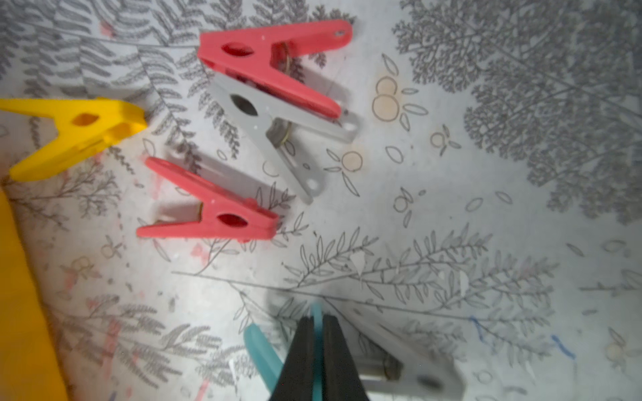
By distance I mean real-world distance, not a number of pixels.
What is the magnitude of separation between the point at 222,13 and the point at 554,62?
13.3 cm

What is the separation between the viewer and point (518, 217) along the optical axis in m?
0.094

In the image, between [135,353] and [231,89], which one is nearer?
[231,89]

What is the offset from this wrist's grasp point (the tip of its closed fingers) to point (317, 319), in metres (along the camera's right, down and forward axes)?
(-0.001, -0.002, 0.004)

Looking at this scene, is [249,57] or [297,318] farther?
[297,318]

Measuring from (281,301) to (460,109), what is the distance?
107 mm

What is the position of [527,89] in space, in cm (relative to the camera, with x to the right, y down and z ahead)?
(8.3, -4.1, 8.9)

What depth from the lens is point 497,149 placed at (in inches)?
3.61

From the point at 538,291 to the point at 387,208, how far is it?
2.86 inches

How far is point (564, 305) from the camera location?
96mm

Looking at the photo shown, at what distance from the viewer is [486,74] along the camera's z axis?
8.9 cm

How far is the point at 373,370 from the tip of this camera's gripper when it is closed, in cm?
3.4

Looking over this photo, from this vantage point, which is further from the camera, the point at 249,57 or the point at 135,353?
the point at 135,353

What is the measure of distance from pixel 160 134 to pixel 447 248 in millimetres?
130

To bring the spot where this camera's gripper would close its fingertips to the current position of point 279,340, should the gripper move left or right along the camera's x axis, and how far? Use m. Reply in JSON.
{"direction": "left", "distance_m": 0.018}

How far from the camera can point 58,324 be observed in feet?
0.346

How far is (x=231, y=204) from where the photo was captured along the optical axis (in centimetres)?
8.5

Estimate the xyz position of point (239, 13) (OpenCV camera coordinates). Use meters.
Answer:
(-0.032, -0.070, 0.091)

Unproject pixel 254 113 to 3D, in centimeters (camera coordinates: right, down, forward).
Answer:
(-2.3, -3.0, 8.3)

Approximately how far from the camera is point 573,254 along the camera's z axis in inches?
3.71

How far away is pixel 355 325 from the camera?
100mm

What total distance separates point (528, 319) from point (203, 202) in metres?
0.143

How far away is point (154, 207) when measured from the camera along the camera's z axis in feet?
0.325

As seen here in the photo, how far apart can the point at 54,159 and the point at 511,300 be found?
0.195 metres

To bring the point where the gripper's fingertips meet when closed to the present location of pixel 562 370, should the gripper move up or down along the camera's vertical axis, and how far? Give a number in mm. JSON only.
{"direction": "down", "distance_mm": 19}
